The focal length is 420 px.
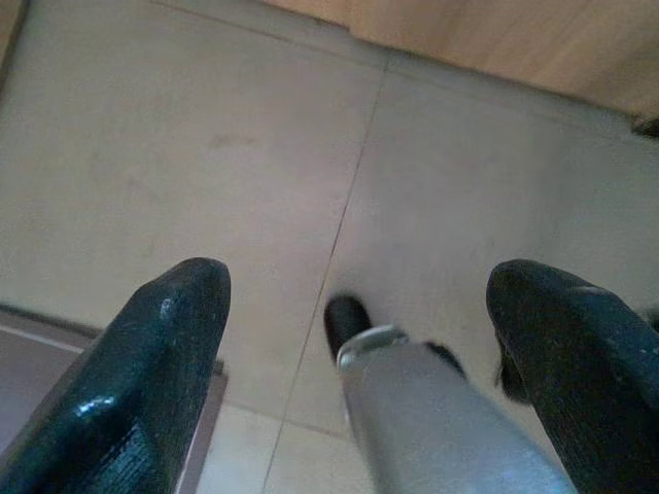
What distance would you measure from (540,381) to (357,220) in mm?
566

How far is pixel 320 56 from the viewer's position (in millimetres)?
645

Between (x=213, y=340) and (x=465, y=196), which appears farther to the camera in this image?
(x=465, y=196)

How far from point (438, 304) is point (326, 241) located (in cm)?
19.4

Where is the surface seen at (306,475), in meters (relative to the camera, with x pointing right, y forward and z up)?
(-0.039, 0.614, -0.338)

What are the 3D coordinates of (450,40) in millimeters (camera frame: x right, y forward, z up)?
(167, 593, 290)

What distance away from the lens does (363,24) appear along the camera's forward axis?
2.036ft

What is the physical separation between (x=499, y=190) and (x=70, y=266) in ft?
2.178

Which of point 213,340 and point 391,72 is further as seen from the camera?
point 391,72

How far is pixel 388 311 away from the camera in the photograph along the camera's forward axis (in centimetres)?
63.7

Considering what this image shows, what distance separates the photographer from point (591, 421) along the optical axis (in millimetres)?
66

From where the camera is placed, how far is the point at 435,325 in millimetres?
638

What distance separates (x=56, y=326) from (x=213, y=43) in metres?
0.492

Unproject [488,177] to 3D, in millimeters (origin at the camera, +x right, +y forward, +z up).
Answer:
(239, 646, 105)

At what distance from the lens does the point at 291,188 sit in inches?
25.31

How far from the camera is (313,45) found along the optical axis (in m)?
0.645

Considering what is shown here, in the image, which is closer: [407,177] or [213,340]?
[213,340]

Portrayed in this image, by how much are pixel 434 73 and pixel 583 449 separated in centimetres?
66.1

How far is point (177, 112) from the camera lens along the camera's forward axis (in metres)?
0.645

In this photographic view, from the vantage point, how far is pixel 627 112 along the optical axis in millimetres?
643

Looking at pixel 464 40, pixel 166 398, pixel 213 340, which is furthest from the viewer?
pixel 464 40

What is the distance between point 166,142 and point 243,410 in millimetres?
420

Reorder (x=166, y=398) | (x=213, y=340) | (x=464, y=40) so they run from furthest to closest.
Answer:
(x=464, y=40) → (x=213, y=340) → (x=166, y=398)
